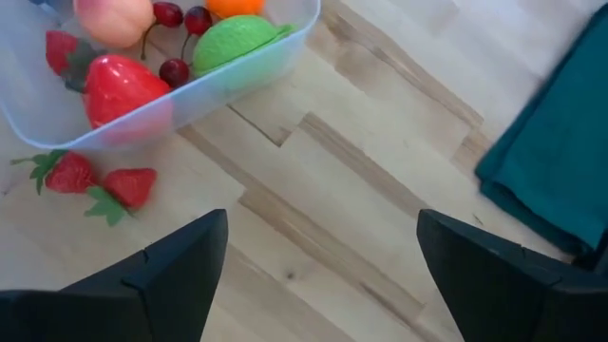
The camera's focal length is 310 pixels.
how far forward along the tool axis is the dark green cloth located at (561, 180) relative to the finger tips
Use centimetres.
16.7
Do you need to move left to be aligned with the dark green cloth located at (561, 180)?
No.
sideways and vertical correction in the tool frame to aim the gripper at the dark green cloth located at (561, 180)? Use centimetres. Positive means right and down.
[23.0, 5.3]
